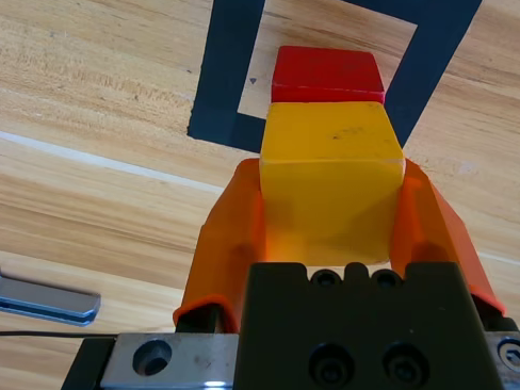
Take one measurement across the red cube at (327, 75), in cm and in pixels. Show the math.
Actual size ≈ 3.9 cm
Opposite edges: (274, 74), (379, 76)
Apparent size = √((379 - 274)² + (76 - 74)²) = 105 px
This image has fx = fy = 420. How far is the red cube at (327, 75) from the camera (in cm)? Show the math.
Distance from the camera = focal length × actual size / apparent size = 420 × 3.9 / 105 = 15.6 cm
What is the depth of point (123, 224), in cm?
23.7
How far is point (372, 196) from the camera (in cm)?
12.2
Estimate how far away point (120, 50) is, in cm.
18.0
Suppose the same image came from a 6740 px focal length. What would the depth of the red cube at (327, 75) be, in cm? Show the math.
Distance from the camera = focal length × actual size / apparent size = 6740 × 3.9 / 105 = 250.3 cm
